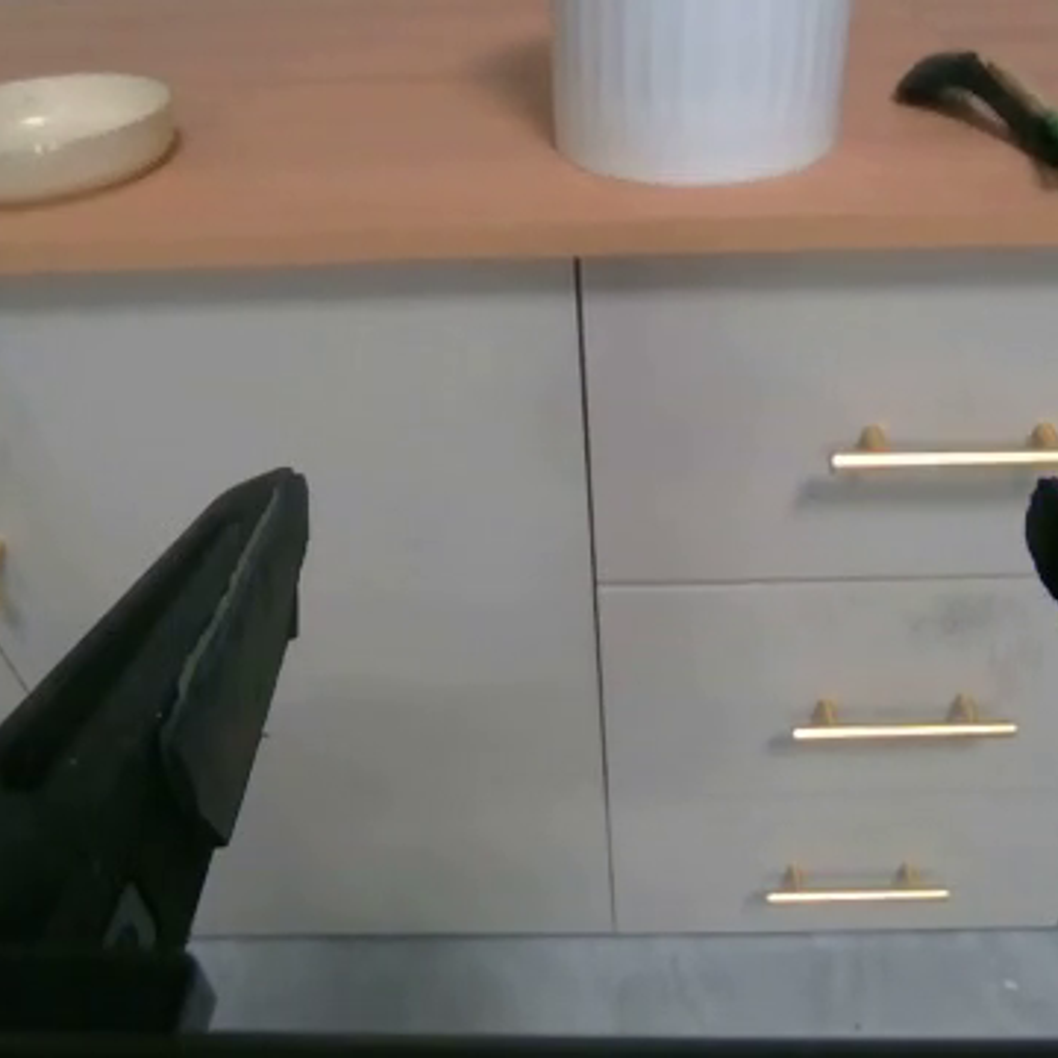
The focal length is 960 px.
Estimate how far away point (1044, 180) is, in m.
0.445
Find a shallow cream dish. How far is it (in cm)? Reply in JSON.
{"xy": [69, 157], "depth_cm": 43.7}
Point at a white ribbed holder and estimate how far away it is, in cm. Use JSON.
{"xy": [697, 77], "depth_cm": 41.7}
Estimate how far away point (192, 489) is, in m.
0.538
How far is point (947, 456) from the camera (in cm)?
52.0
